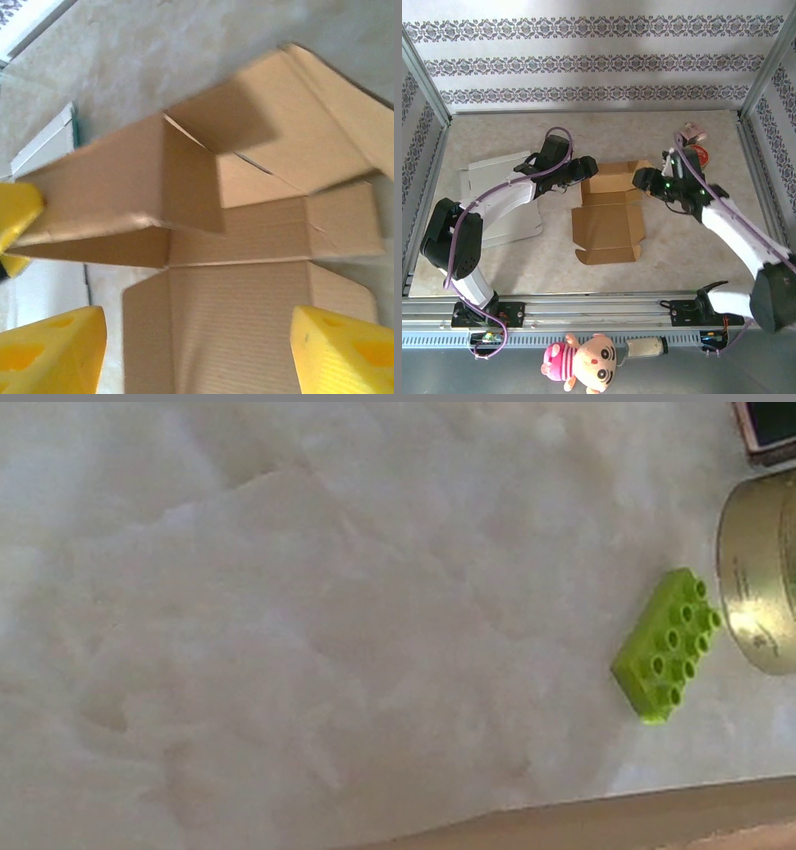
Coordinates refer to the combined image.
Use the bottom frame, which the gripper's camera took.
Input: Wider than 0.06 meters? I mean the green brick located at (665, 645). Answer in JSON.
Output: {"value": false}
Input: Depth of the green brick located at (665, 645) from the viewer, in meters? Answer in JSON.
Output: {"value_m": 0.352}
